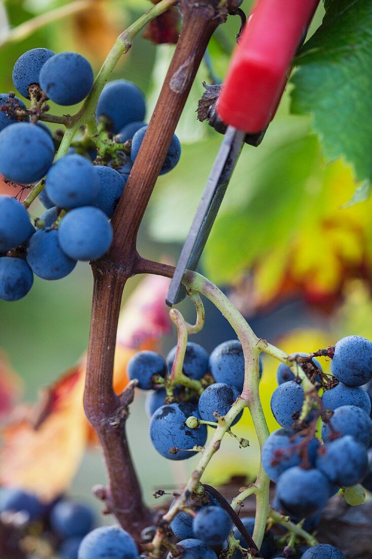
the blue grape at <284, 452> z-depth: 0.19 metres.
